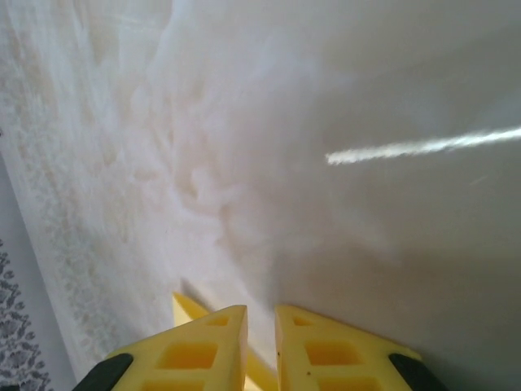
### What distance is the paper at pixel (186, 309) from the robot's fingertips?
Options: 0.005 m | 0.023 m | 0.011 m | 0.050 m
0.050 m

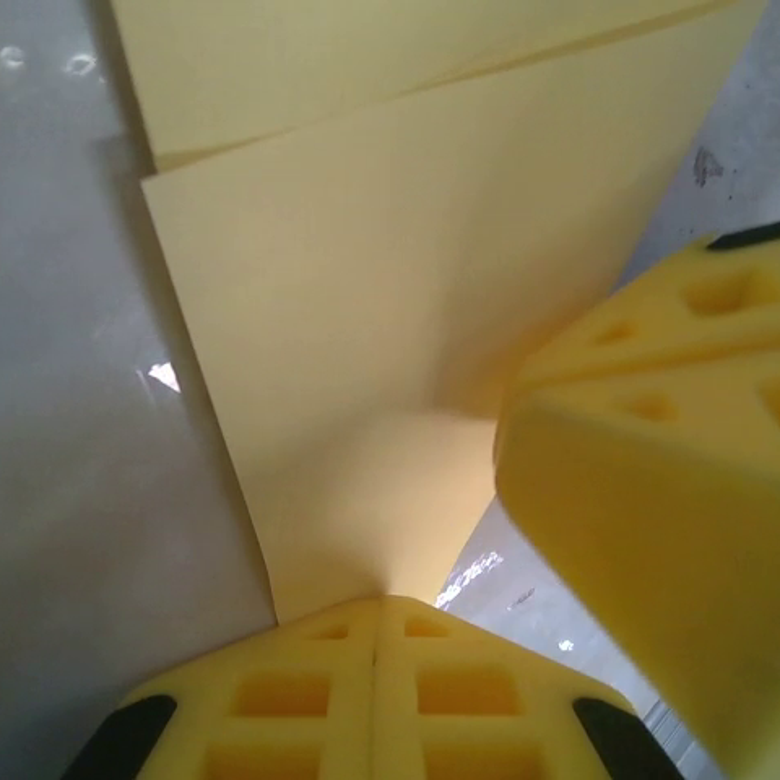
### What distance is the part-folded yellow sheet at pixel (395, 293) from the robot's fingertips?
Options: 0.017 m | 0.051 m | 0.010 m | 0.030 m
0.051 m

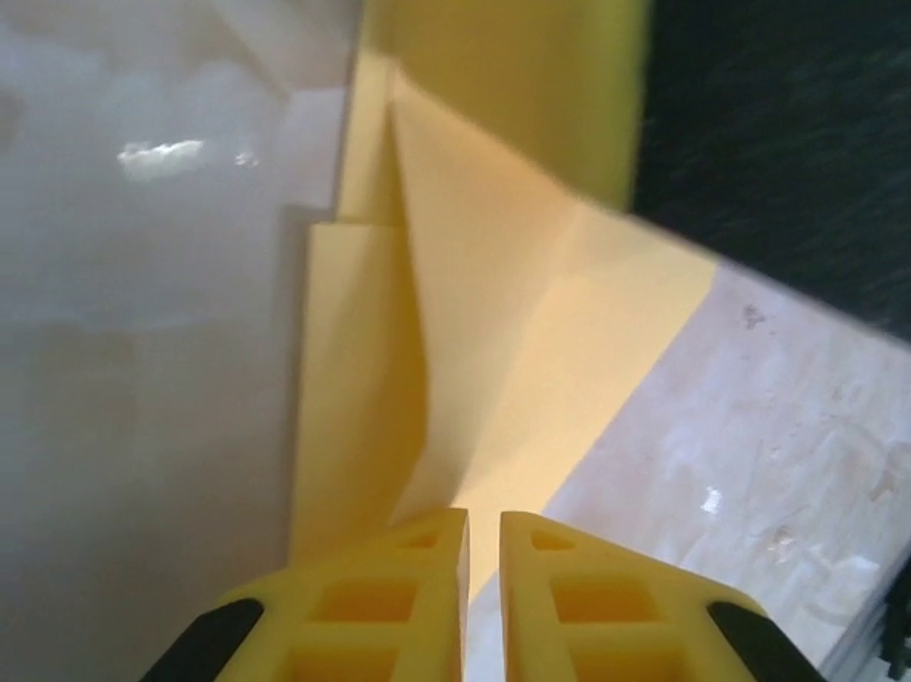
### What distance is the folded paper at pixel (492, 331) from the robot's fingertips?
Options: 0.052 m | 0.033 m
0.033 m

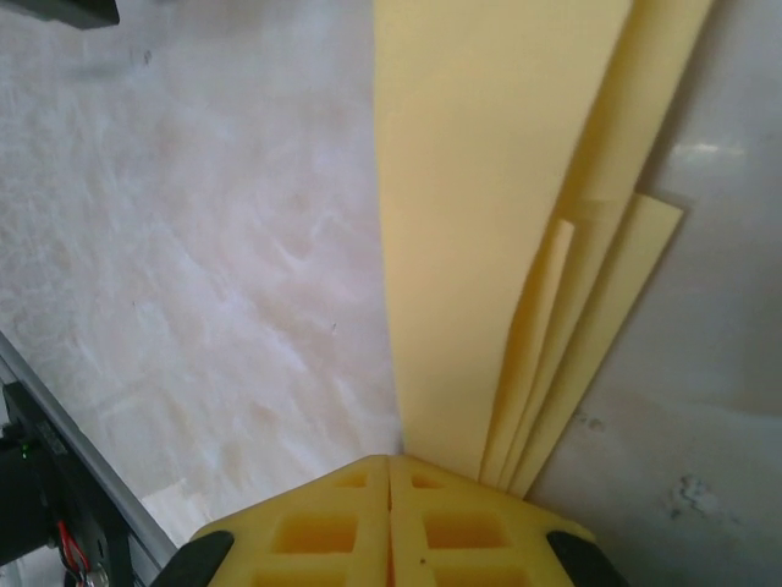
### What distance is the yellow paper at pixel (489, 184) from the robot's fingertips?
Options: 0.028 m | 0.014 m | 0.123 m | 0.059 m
0.059 m

